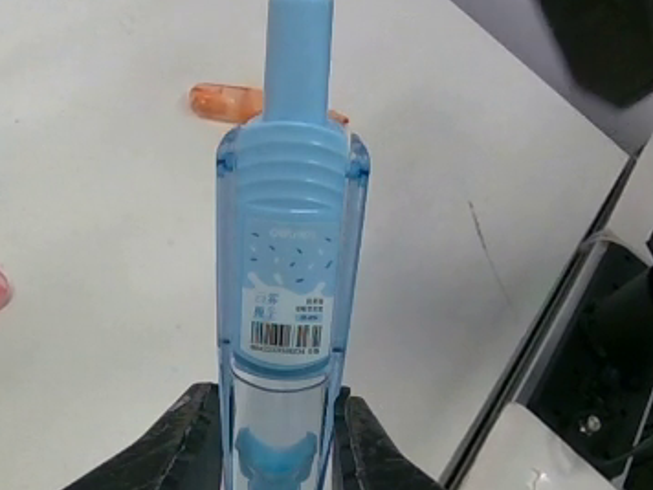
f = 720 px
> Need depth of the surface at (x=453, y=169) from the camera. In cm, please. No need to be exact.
Close to 54cm.
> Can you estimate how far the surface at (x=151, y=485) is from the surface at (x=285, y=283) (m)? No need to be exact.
0.05m
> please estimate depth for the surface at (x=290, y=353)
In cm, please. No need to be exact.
The camera is 13cm from the surface at (x=290, y=353).
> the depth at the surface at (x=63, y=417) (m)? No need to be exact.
0.31m.
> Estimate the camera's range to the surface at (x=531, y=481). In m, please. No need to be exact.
Somewhere near 0.40m.
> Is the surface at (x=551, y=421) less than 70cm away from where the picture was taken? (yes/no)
yes
